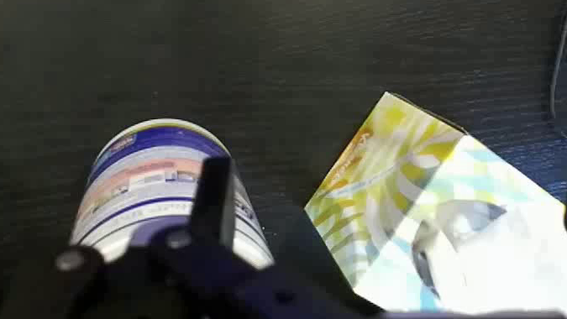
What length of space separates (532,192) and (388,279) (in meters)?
0.10

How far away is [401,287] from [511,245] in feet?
0.22

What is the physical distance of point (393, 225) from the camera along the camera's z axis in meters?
0.37

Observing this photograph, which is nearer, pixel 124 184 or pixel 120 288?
pixel 120 288

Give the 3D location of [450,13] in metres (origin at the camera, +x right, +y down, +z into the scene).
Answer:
(0.129, -0.113, 0.468)

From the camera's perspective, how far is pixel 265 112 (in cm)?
46.2

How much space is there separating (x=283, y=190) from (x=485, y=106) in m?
0.18

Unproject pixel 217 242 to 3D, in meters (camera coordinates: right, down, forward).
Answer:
(-0.012, 0.016, 0.118)

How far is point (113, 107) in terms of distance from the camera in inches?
17.23

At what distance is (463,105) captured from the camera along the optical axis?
49.5cm

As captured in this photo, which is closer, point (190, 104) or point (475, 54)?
point (190, 104)

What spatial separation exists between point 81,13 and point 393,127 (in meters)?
0.23

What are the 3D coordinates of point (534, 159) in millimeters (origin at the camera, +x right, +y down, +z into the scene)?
(214, -1, 525)

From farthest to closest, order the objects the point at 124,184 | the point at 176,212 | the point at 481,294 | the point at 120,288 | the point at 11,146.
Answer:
1. the point at 11,146
2. the point at 481,294
3. the point at 124,184
4. the point at 176,212
5. the point at 120,288

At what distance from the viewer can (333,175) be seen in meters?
0.48

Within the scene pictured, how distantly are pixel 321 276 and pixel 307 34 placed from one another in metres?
0.20

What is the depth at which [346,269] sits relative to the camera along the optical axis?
0.39 meters

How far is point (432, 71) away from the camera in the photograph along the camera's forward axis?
1.576 ft

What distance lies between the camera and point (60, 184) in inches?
17.57

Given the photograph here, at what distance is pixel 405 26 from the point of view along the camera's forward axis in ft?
1.52

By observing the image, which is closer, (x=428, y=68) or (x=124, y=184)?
(x=124, y=184)

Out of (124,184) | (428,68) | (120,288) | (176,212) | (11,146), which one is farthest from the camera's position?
(428,68)

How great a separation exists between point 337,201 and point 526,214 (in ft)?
0.43
